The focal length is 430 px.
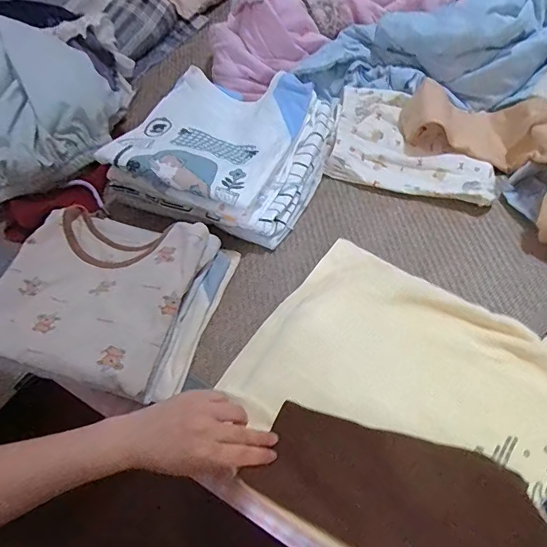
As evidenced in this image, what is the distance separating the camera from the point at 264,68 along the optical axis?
0.757 meters

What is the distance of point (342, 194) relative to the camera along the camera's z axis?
64.5 centimetres

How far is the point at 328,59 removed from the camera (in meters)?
0.709

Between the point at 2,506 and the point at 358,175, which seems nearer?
the point at 2,506

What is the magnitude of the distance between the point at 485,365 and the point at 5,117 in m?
0.745

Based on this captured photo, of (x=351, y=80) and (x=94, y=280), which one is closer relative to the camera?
(x=94, y=280)

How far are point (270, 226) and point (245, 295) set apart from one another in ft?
0.313

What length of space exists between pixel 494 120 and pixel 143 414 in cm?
63.0

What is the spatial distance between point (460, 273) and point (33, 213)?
0.646 metres

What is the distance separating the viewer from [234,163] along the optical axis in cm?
58.7

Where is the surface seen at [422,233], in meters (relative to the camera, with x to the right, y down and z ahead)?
(0.206, -0.055, 0.580)

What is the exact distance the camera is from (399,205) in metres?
0.621

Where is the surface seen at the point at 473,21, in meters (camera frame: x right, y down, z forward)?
(0.293, -0.368, 0.614)

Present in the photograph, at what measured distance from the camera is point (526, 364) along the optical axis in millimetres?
435

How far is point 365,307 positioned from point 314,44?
1.641ft

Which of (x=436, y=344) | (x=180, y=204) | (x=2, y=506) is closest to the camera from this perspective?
(x=2, y=506)

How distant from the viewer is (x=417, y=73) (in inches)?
26.03

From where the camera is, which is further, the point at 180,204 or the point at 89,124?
the point at 89,124

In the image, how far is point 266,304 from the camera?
551mm

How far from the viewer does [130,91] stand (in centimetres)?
93.1

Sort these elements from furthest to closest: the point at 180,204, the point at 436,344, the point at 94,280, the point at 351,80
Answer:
the point at 351,80 > the point at 180,204 > the point at 94,280 > the point at 436,344

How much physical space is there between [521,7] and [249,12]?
42.4 cm

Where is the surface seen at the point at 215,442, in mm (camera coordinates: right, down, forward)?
(-51, 154, 399)
